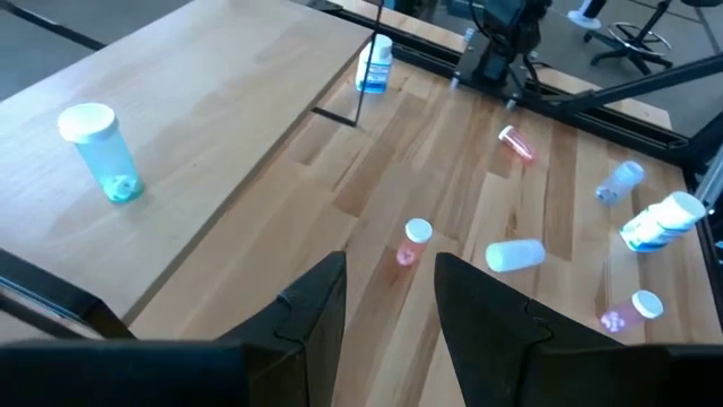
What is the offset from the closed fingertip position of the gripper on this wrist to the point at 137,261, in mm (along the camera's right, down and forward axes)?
(-143, 13, 104)

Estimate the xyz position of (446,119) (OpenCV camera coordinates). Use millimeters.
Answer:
(135, -142, 594)

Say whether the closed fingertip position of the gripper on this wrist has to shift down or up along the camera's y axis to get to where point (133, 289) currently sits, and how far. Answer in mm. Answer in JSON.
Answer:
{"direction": "down", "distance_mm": 28}

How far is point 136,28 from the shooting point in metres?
1.985

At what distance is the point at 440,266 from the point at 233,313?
30.3 centimetres

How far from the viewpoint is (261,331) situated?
0.200ft

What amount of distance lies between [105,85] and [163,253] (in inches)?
7.12

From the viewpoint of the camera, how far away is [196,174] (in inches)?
10.19

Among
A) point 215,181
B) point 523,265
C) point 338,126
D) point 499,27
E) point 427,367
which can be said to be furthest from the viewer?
point 499,27

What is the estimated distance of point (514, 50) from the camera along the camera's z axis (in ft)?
1.971

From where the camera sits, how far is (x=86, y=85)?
29.9 centimetres

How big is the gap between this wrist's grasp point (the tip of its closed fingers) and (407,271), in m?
0.307

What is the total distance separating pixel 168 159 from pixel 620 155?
67.5cm

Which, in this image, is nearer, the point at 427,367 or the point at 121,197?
the point at 121,197

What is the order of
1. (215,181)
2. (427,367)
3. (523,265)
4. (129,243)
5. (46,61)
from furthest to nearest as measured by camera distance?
1. (46,61)
2. (523,265)
3. (427,367)
4. (215,181)
5. (129,243)

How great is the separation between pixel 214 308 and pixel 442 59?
0.589m

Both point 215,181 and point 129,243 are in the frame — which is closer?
point 129,243

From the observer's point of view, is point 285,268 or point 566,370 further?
point 285,268

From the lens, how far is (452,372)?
0.350m

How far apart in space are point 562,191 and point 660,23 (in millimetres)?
3792

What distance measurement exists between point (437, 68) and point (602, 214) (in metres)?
0.367

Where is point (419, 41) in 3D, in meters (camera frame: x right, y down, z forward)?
(0.108, -0.318, 0.701)

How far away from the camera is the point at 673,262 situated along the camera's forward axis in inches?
18.94

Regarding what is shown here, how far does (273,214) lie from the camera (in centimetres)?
42.6

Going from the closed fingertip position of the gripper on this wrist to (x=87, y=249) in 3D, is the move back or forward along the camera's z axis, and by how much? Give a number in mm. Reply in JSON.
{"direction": "forward", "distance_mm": 104}

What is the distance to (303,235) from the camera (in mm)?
415

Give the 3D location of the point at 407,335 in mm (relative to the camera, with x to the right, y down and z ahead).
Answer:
(43, 128, 364)
